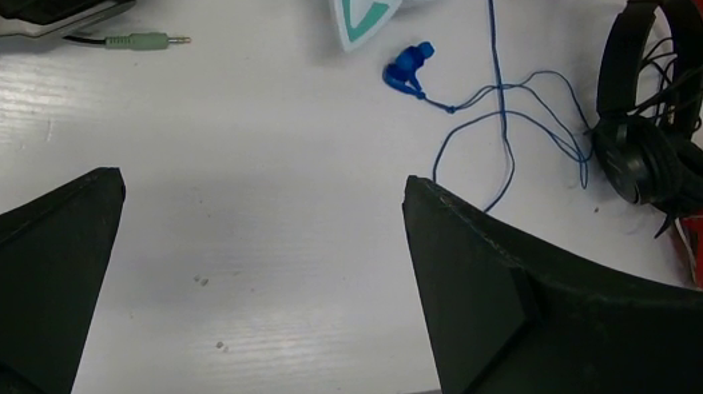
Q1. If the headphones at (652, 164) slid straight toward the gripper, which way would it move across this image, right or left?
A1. Left.

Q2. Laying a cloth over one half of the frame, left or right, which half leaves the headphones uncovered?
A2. Left.

